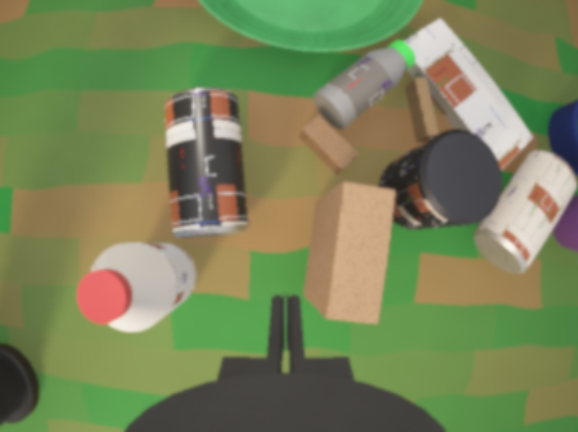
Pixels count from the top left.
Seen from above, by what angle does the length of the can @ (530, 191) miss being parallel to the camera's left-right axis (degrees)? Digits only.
48
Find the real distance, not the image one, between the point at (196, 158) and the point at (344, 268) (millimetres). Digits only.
145
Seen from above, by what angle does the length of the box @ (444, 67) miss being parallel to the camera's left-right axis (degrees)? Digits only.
50
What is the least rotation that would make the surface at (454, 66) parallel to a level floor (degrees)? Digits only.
0
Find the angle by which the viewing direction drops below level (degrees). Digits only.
84
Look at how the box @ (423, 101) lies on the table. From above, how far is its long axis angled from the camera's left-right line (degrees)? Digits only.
82
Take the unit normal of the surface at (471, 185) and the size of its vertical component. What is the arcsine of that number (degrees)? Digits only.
90
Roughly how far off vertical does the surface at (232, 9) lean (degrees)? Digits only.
54
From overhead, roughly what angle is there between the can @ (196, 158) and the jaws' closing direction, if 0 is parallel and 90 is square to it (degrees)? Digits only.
84
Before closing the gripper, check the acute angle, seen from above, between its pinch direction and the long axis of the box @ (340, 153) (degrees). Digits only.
45
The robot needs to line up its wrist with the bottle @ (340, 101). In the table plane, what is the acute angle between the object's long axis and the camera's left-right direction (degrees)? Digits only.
42
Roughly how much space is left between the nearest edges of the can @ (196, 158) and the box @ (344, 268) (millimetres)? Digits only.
59
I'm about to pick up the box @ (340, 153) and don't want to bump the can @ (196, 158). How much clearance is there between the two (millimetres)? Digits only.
55
